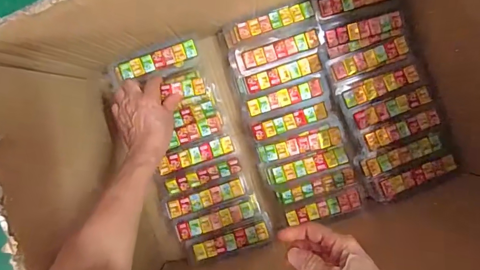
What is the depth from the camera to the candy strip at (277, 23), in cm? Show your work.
Opposite edges: (231, 34), (312, 7)
Actual size across the view: about 13.1 cm
Apparent size = sqrt((312 - 231)^2 + (34 - 7)^2) = 85 px
Focal length: about 360 px
Depth = focal length * actual size / apparent size = 360 * 13.1 / 85 = 55.5 cm
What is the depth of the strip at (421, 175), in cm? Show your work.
Opposite edges: (378, 192), (455, 162)
Actual size across the view: about 12.8 cm
Apparent size = sqrt((455 - 378)^2 + (192 - 162)^2) = 83 px
Depth = focal length * actual size / apparent size = 360 * 12.8 / 83 = 55.5 cm
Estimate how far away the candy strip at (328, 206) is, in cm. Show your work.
Opposite edges: (287, 223), (361, 196)
Actual size across the view: about 12.4 cm
Apparent size = sqrt((361 - 287)^2 + (223 - 196)^2) = 79 px
Depth = focal length * actual size / apparent size = 360 * 12.4 / 79 = 56.5 cm
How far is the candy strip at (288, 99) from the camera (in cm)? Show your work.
Opposite edges: (247, 110), (321, 85)
Actual size across the view: about 12.6 cm
Apparent size = sqrt((321 - 247)^2 + (110 - 85)^2) = 78 px
Depth = focal length * actual size / apparent size = 360 * 12.6 / 78 = 58.2 cm
